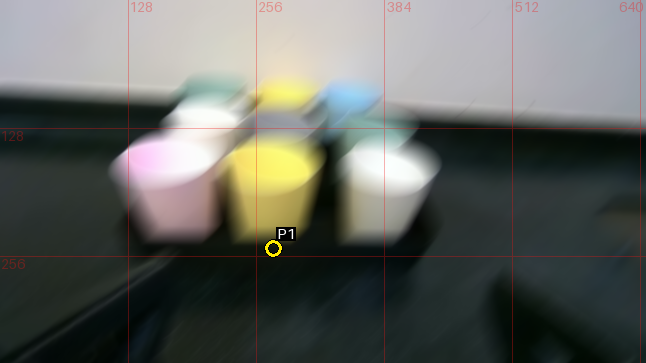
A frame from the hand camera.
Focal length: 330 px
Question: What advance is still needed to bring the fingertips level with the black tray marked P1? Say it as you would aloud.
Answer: Fifteen centimetres.

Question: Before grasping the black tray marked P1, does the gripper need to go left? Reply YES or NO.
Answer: YES.

